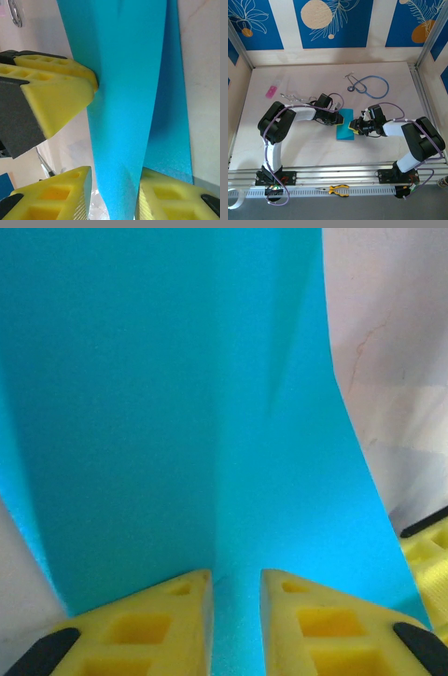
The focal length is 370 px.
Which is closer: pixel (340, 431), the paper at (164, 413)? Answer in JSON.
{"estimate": "paper at (164, 413)"}
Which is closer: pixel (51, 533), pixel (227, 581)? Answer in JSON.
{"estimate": "pixel (51, 533)"}
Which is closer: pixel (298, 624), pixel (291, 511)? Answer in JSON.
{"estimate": "pixel (298, 624)"}
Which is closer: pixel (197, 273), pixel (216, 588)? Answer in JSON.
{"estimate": "pixel (197, 273)"}
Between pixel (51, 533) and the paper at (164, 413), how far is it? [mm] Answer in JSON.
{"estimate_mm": 31}
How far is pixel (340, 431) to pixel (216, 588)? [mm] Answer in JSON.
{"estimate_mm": 64}
